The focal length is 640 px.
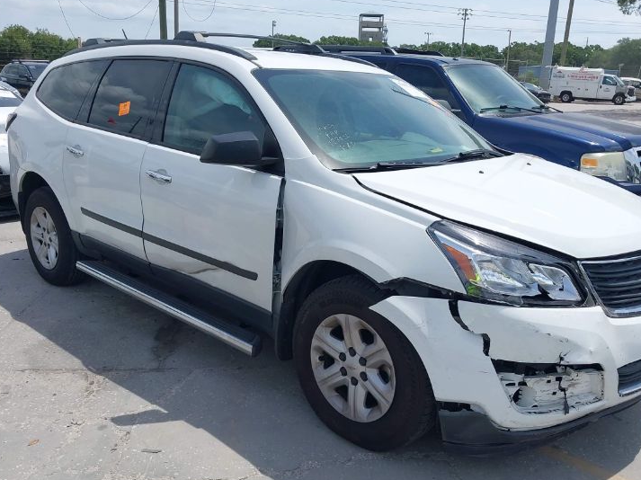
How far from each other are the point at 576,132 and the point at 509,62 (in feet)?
174

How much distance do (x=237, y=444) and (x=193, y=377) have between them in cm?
82

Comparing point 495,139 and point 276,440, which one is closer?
point 276,440

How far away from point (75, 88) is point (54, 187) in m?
0.79

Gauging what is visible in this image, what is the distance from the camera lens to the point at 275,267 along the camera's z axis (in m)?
3.37

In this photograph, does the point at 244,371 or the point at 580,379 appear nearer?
the point at 580,379

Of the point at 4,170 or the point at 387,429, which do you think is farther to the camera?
the point at 4,170

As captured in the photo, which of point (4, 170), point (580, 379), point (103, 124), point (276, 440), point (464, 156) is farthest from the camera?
point (4, 170)

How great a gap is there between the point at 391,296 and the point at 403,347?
23 cm

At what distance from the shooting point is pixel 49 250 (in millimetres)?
5350

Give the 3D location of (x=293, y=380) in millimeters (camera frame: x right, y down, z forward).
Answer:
(-164, 856, 3887)

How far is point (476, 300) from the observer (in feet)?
8.59

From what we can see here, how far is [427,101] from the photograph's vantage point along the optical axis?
4.47m

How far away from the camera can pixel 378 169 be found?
333 cm

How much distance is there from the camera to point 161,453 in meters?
3.15

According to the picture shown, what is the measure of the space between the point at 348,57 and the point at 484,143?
1219 millimetres

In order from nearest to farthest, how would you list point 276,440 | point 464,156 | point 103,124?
point 276,440 → point 464,156 → point 103,124

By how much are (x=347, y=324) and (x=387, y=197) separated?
2.06ft

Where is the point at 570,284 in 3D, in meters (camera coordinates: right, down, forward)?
(1.06, 0.19, 2.68)

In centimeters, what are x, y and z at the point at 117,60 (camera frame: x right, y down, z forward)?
(-146, -129, 469)

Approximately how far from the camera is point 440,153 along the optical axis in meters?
3.83

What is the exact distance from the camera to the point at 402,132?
391 centimetres

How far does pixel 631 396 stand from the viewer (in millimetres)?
2866
